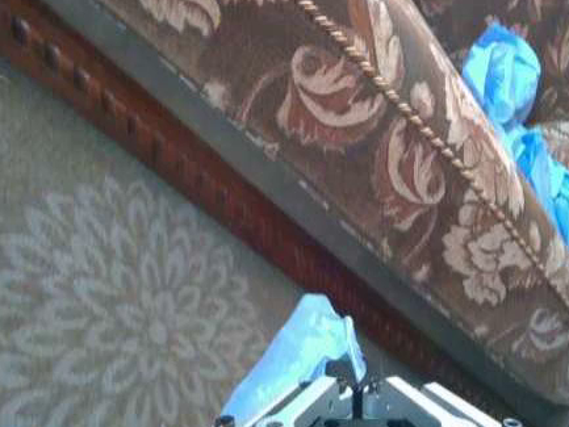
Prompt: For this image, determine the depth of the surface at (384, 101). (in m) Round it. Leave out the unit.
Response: 0.58

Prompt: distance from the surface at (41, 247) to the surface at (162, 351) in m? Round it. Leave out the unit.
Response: 0.20

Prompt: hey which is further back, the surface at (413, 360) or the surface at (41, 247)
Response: surface at (413, 360)

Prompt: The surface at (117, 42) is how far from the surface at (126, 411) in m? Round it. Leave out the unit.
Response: 0.39

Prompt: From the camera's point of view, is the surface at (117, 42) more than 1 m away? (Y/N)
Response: N.

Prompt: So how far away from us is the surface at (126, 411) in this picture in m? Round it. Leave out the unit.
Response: 0.61

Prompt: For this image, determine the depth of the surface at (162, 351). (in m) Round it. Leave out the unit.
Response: 0.69

